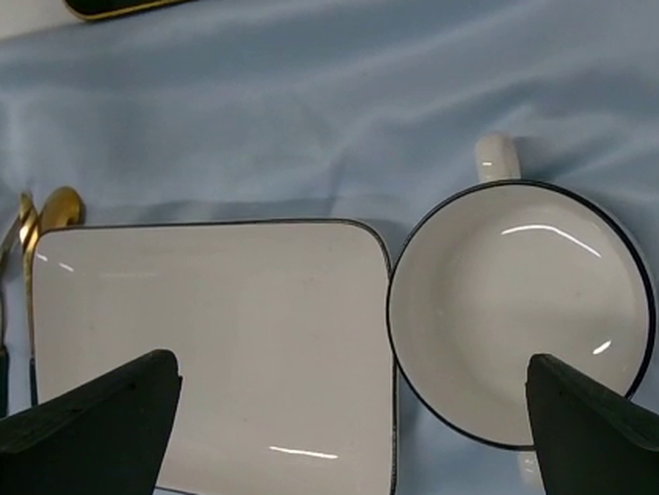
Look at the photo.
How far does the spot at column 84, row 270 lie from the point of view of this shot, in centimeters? The camera is 38.3 cm from the spot at column 84, row 270.
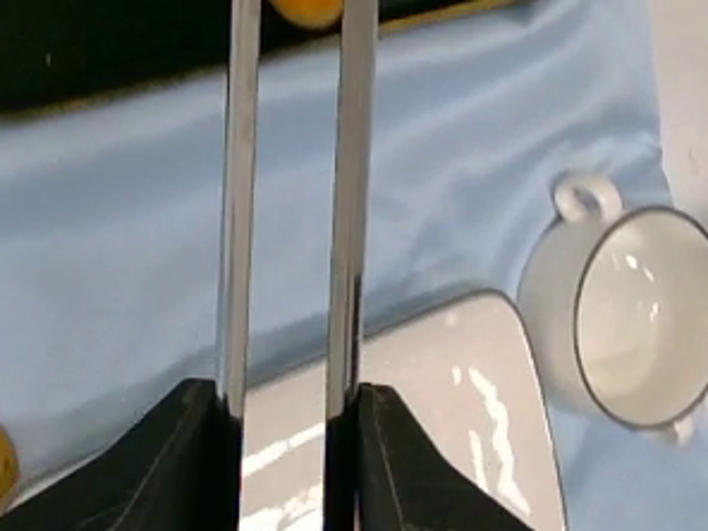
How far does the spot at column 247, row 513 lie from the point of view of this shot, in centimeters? The camera is 39.0 cm from the spot at column 247, row 513.
